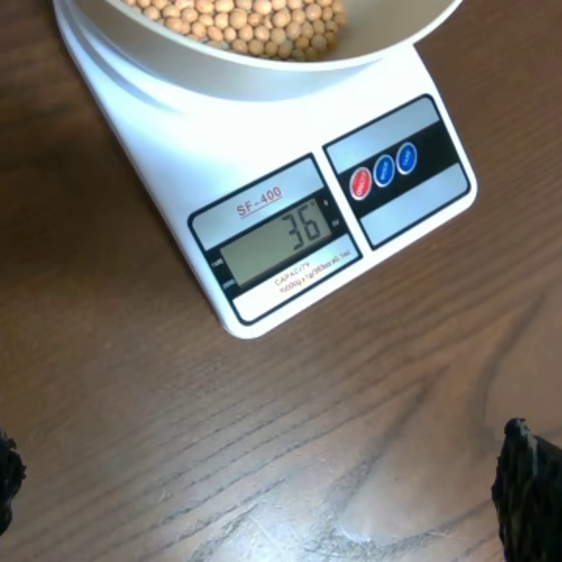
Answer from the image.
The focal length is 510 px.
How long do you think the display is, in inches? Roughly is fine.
2 inches
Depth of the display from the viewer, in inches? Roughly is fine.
9 inches
